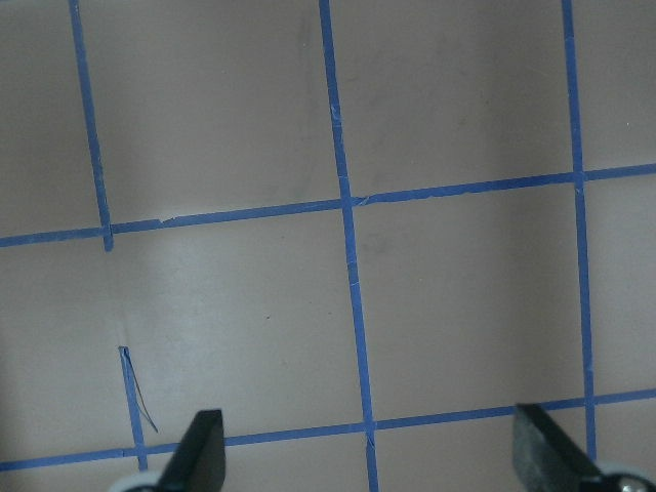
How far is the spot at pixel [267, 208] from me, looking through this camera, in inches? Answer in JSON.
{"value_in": 19}
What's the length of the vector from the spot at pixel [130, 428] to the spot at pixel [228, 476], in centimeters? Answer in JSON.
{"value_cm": 12}
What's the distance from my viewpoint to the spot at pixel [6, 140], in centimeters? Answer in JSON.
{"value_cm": 48}
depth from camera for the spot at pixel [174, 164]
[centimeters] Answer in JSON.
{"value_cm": 48}
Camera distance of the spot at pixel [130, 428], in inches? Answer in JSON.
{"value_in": 20}
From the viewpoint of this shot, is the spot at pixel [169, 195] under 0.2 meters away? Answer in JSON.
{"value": false}
